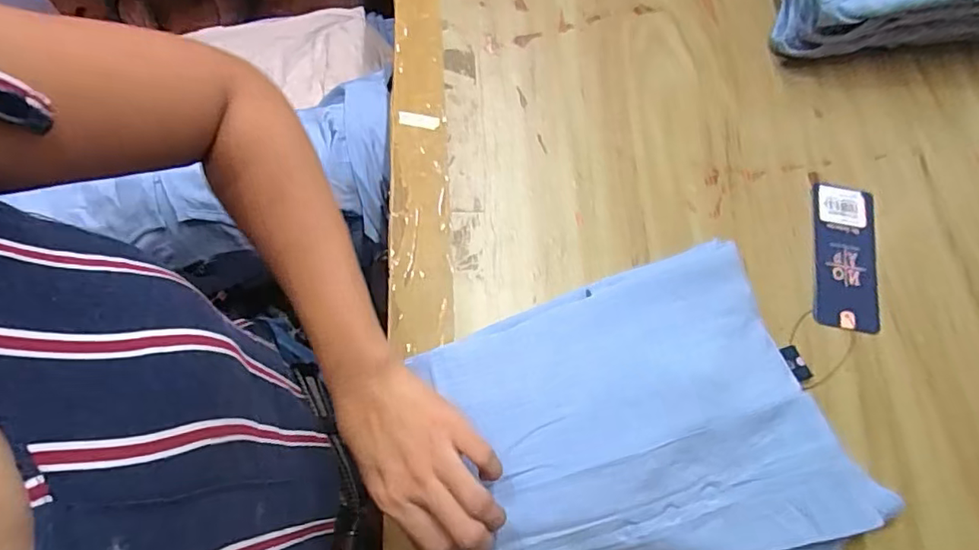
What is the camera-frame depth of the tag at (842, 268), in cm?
43.6
